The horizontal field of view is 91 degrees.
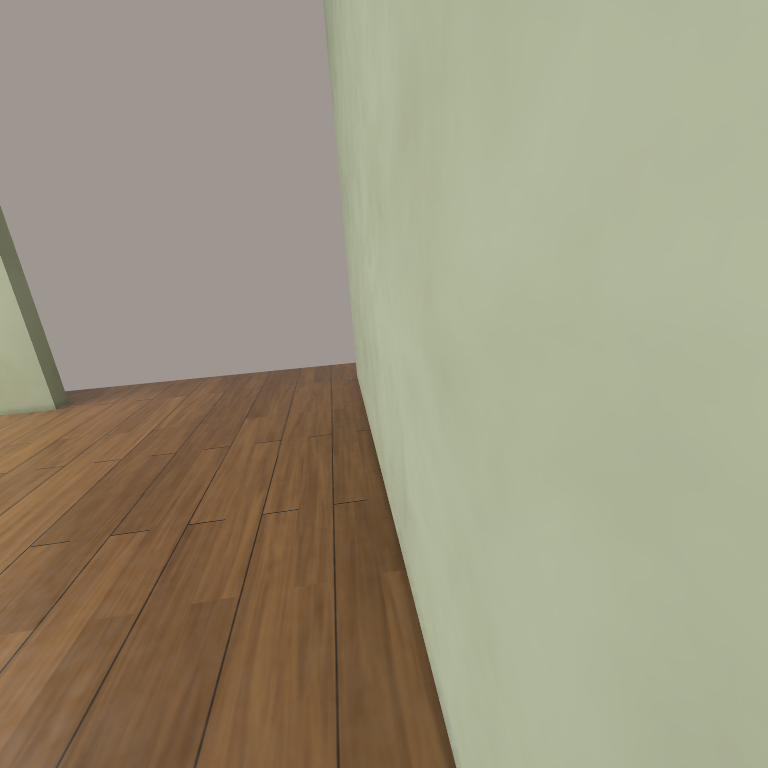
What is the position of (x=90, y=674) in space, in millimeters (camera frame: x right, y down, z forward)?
(-619, 612, 797)

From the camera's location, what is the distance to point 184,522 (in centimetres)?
126.3

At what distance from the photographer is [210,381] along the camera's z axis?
2867 millimetres

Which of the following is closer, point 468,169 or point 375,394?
point 468,169

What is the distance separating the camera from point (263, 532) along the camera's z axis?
1.189 meters

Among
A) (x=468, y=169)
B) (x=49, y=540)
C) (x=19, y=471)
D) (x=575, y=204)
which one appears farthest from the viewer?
(x=19, y=471)

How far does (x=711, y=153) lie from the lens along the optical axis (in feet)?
0.378

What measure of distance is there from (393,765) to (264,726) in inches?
9.50

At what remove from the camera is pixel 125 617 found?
925 millimetres

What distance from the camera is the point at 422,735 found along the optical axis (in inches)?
25.87

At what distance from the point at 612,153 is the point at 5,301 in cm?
316.7

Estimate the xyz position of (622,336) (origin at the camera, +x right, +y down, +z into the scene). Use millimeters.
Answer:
(100, -20, 159)

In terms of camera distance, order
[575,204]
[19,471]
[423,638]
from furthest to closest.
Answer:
[19,471]
[423,638]
[575,204]

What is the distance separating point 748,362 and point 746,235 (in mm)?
36

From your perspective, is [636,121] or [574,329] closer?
[636,121]

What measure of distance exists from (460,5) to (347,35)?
104.7 cm

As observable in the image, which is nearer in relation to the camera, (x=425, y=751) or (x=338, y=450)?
(x=425, y=751)

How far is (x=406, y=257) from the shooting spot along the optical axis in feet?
1.902

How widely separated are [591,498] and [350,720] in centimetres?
76.0

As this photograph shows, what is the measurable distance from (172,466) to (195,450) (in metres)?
0.144

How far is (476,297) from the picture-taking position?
12.42 inches

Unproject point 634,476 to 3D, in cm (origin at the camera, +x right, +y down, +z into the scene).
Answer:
(10.6, 3.9, 16.1)

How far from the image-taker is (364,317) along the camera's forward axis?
4.963ft
